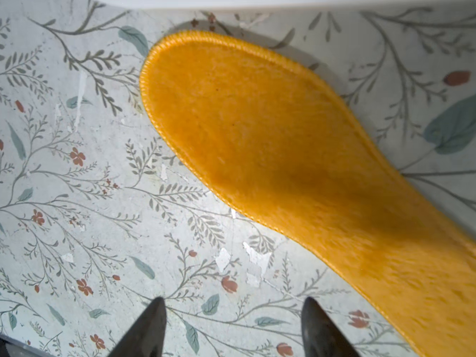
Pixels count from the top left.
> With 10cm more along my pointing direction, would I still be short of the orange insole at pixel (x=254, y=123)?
No
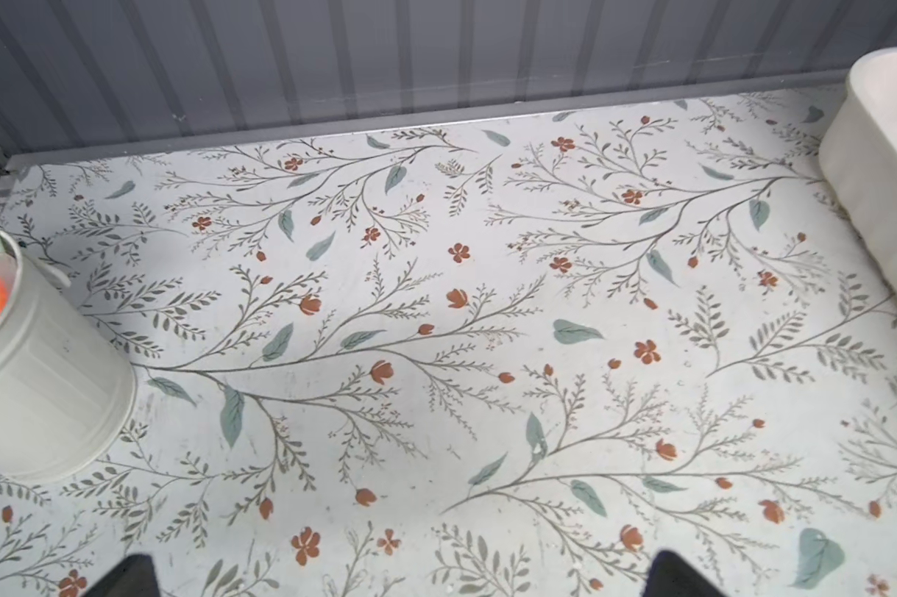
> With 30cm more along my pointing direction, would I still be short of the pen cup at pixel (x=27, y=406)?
No
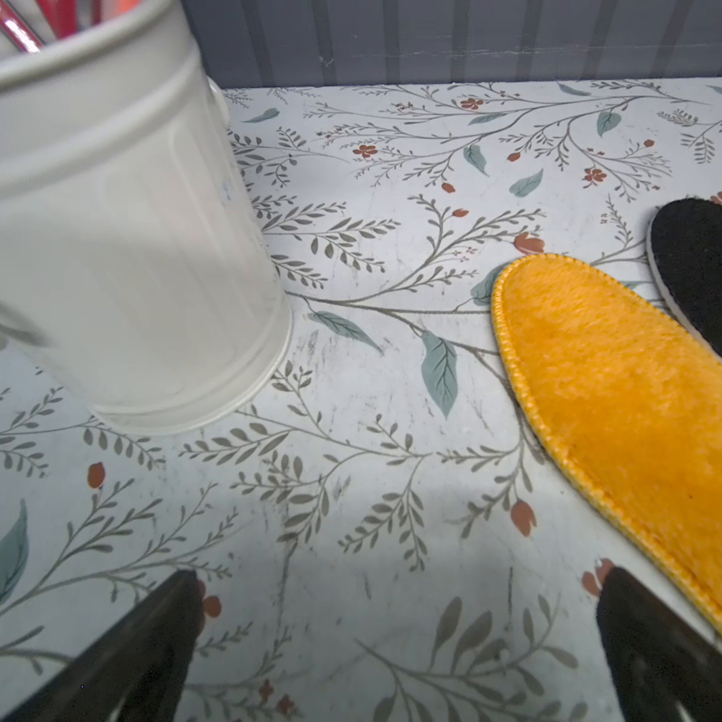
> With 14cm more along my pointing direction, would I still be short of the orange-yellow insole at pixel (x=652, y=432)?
No
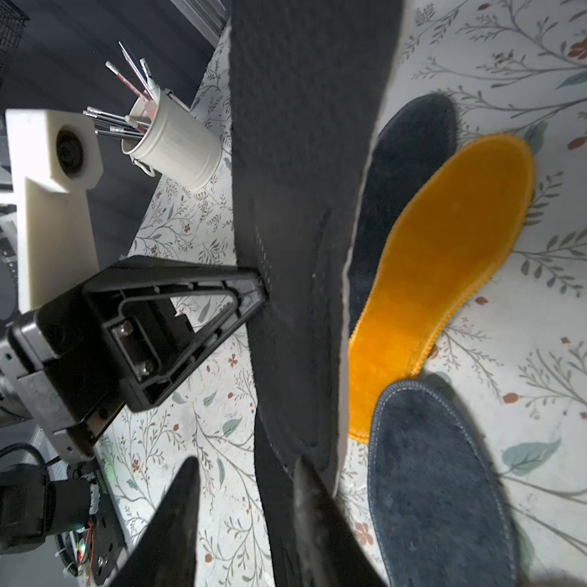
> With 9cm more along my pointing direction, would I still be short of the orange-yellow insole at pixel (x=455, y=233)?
Yes
